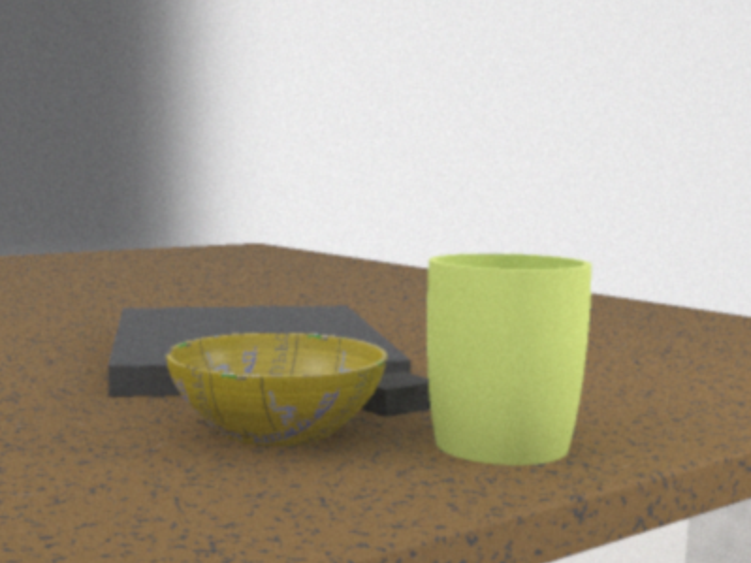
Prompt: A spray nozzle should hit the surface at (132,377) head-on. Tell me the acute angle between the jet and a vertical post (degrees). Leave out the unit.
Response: 90

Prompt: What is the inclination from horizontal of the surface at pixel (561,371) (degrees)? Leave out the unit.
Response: 87

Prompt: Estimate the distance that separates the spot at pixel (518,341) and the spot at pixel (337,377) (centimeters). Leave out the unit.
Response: 9.4

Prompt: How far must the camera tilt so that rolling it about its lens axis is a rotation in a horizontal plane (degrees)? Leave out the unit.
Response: 83

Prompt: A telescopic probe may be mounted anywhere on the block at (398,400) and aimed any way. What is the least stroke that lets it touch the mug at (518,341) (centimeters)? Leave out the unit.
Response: 2.0

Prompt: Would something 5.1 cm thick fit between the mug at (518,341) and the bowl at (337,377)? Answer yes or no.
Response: No.

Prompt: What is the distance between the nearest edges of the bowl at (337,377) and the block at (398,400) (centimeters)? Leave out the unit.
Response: 1.8

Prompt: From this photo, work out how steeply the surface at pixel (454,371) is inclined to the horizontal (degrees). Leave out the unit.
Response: 86

